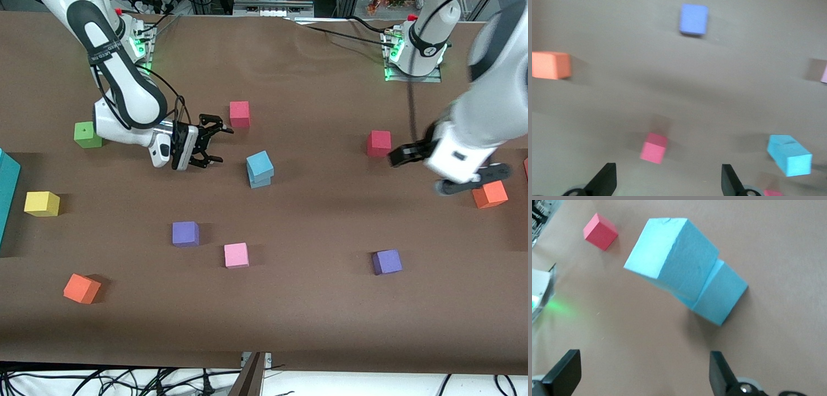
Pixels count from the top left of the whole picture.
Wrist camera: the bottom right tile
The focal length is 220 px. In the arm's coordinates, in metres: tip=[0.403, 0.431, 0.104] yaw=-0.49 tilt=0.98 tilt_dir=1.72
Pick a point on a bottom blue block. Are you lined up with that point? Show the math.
Bottom blue block: at (722, 293)
Spot straight below the gripper: (721, 375)
Error right in the image: about 0.033 m
Error up in the image: about 0.074 m
Image right, in the arm's axes = (cos(yaw), sin(yaw)) = (cos(-0.49), sin(-0.49)) = (0.882, -0.471)
Image up, in the arm's axes = (-sin(yaw), cos(yaw)) = (0.471, 0.882)
Move = error right * image right + error up * image up = 0.033 * (0.882, -0.471) + 0.074 * (0.471, 0.882) = (0.064, 0.050) m
New position = tip + move = (0.403, 0.431) + (0.064, 0.050) = (0.467, 0.481) m
Length of the move = sqrt(0.064^2 + 0.050^2) = 0.081 m
Lined up (within 0.02 m)? 0.081 >= 0.02, so no
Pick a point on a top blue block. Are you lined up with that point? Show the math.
Top blue block: at (672, 260)
Spot straight below the gripper: (721, 375)
Error right in the image: about 0.028 m (measured parallel to the ground, though from here the point appears left of the landing spot)
Error up in the image: about 0.076 m
Image right, in the arm's axes = (cos(yaw), sin(yaw)) = (cos(-0.49), sin(-0.49)) = (0.882, -0.471)
Image up, in the arm's axes = (-sin(yaw), cos(yaw)) = (0.471, 0.882)
Move = error right * image right + error up * image up = 0.028 * (0.882, -0.471) + 0.076 * (0.471, 0.882) = (0.060, 0.054) m
New position = tip + move = (0.403, 0.431) + (0.060, 0.054) = (0.463, 0.485) m
Length of the move = sqrt(0.060^2 + 0.054^2) = 0.081 m
Lined up (within 0.02 m)? 0.081 >= 0.02, so no
